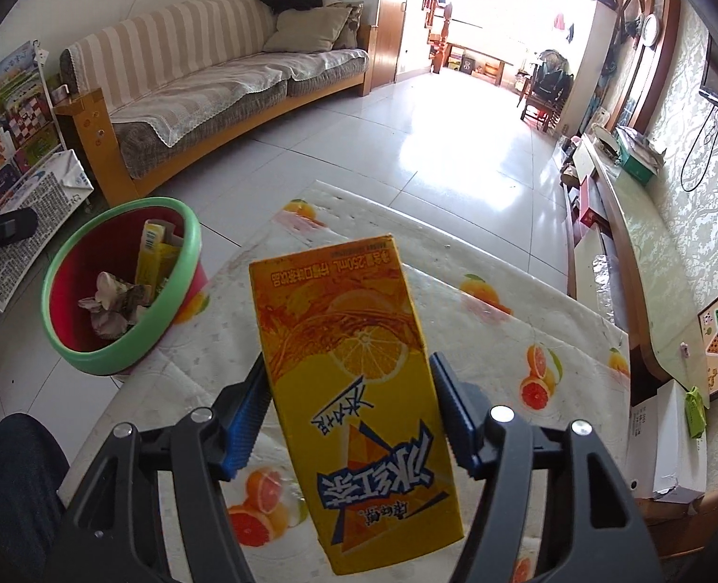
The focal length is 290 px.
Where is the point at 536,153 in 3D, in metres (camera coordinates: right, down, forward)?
(1.340, -1.022, 1.705)

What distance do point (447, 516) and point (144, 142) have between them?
3.573ft

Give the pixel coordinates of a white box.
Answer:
[667,450]

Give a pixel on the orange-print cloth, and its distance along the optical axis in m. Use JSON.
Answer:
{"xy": [520, 327], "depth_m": 0.291}

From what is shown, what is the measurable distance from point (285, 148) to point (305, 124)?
32.0 cm

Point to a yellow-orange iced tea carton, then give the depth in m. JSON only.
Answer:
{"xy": [354, 379], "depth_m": 0.095}

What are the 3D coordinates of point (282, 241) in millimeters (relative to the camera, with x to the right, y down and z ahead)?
(-88, -57, 324)

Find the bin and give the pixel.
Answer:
(118,280)

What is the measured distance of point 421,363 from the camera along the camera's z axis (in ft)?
0.323

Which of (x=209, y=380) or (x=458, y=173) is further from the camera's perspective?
(x=458, y=173)

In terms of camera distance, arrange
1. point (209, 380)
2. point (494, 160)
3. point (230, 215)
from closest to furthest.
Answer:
1. point (209, 380)
2. point (230, 215)
3. point (494, 160)

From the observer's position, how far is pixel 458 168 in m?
1.335

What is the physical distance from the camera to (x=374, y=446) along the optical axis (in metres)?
0.088

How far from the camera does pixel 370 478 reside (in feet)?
0.277

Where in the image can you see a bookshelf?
(13, 128)

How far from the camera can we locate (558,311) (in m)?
0.310

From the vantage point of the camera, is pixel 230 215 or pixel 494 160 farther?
pixel 494 160

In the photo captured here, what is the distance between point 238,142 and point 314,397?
155.6cm

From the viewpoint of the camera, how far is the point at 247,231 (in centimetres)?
92.6

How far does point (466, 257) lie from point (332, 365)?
0.955 ft

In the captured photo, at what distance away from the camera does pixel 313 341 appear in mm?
99

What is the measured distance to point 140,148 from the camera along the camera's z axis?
662 mm
